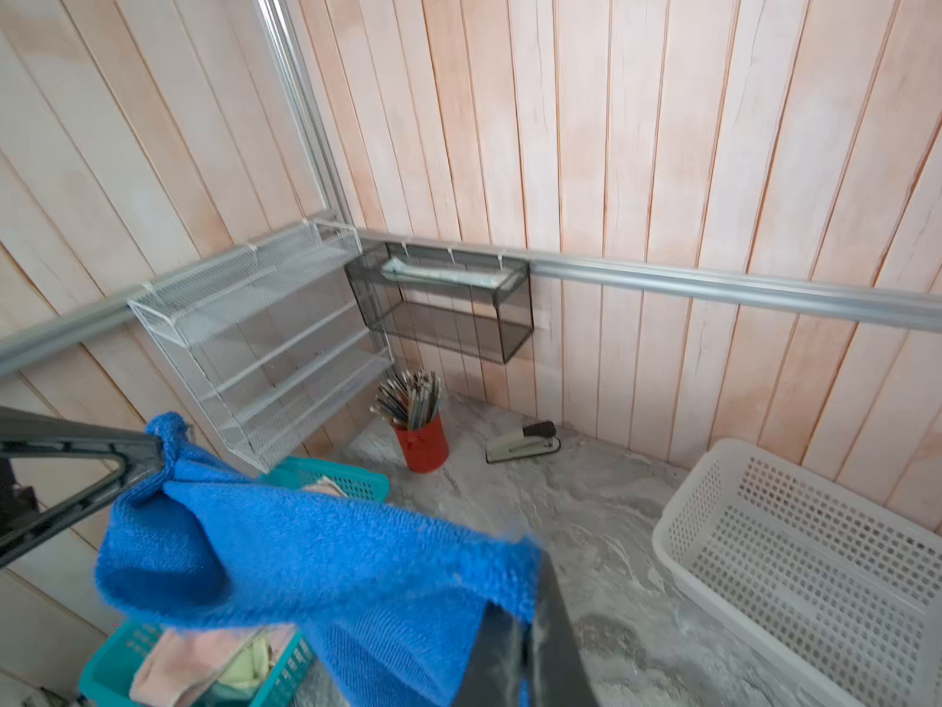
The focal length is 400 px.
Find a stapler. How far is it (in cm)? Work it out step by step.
Position in the image: (530, 441)
Opposite edges: (487, 448), (556, 435)
Apparent size = sqrt((556 - 487)^2 + (448 - 435)^2) = 70 px
Real size ≈ 14.2 cm
Distance from the camera = focal length * real size / apparent size = 400 * 14.2 / 70 = 81.1 cm
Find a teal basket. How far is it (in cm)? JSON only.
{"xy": [113, 666], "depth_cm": 50.3}
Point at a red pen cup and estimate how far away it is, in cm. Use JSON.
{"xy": [424, 444], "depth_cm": 77.4}
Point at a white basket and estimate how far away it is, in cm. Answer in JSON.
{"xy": [888, 619], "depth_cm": 53.7}
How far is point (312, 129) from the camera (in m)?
0.755
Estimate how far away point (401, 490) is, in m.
0.784
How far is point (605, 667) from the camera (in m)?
0.529
